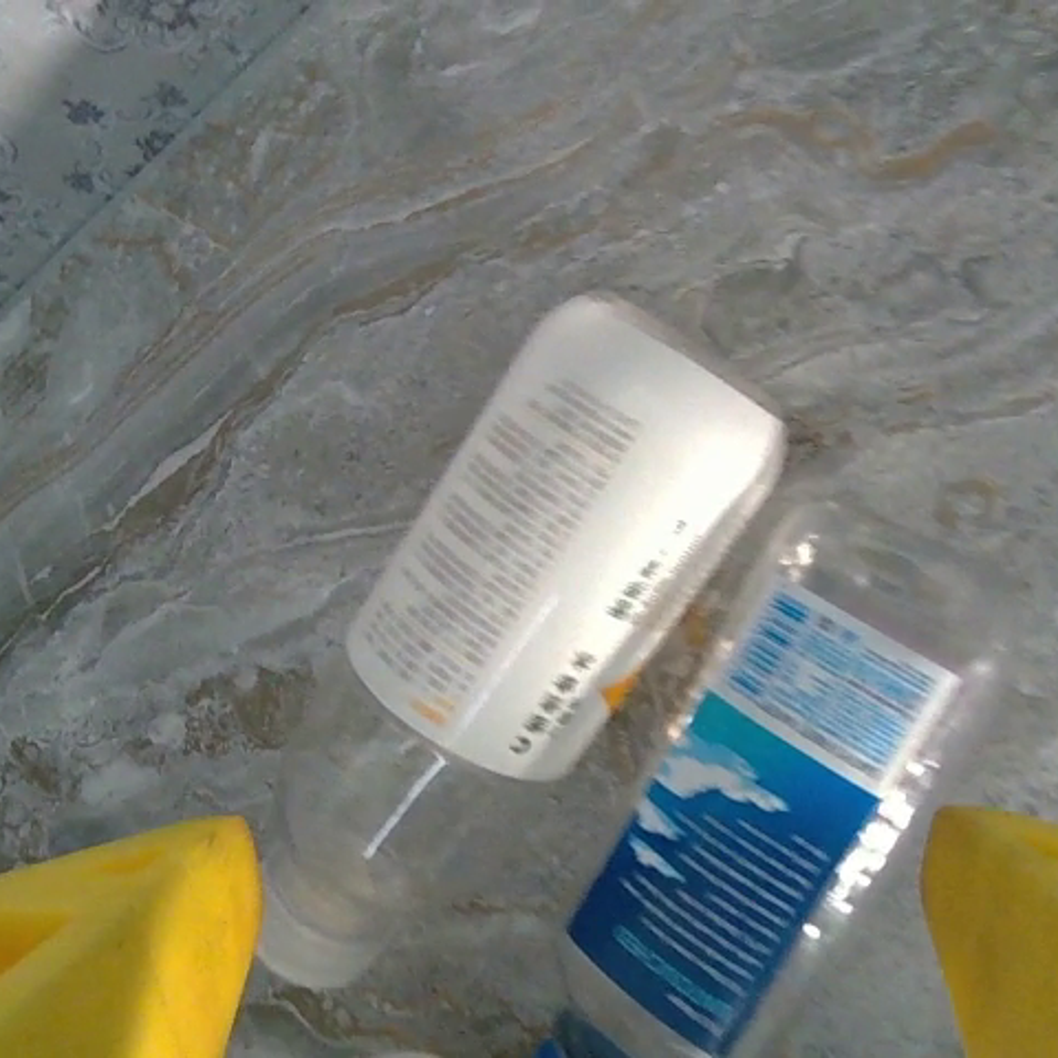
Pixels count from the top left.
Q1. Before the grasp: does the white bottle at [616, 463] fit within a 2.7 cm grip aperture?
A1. nope

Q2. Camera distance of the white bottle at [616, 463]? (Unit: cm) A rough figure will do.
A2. about 18 cm

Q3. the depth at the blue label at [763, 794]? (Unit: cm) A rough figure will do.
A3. about 17 cm

